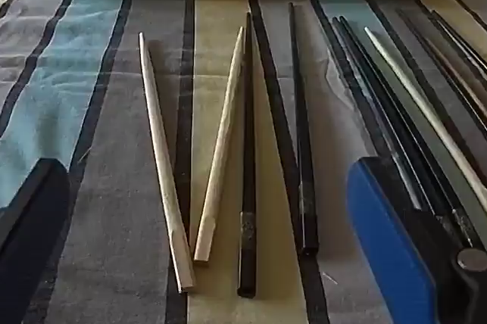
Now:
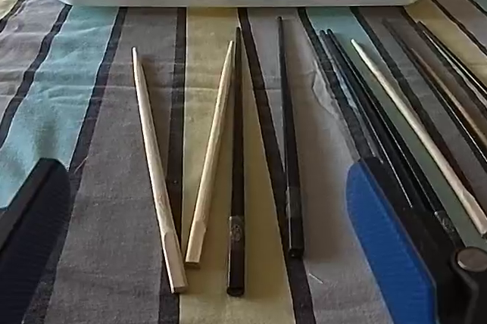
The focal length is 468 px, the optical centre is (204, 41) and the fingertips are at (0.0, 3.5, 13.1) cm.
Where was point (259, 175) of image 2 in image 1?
[271, 168]
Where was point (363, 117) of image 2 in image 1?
[379, 109]
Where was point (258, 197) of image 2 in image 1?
[270, 192]
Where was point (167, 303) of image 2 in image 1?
[175, 304]
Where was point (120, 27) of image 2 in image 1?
[126, 12]
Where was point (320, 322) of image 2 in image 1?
out of view
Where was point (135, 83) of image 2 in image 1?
[142, 70]
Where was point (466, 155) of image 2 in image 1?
[484, 150]
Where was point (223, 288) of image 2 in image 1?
[233, 289]
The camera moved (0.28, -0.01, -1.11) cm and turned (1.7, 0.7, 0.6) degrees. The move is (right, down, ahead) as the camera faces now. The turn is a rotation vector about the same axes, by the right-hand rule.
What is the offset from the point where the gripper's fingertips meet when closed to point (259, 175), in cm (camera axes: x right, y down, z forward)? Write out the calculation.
Match in image 1: (271, 168)
Lens distortion: small
Corrected for the turn = (271, 168) rotated by (-1.7, -0.7, -0.6) degrees = (267, 182)
Shift in x = 267 − 259 = 8 px, too small to triangulate
Depth ≈ 22.8 cm
Right of the camera ≈ 2.8 cm
Down from the camera ≈ 6.8 cm
From the fingertips = (right, down, depth) − fingertips = (2.8, 6.8, 22.8) − (0.0, 3.5, 13.1) = (2.8, 3.3, 9.7) cm
Between the fingers? no
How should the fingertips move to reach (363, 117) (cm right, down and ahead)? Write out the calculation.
Match in image 1: (379, 109)
Lens distortion: too large to triangulate
Depth ≈ 26.5 cm
Right of the camera ≈ 9.5 cm
Down from the camera ≈ 4.6 cm
From the fingertips = (right, down, depth) − fingertips = (9.5, 4.6, 26.5) − (0.0, 3.5, 13.1) = (9.5, 1.1, 13.4) cm
Between the fingers? no
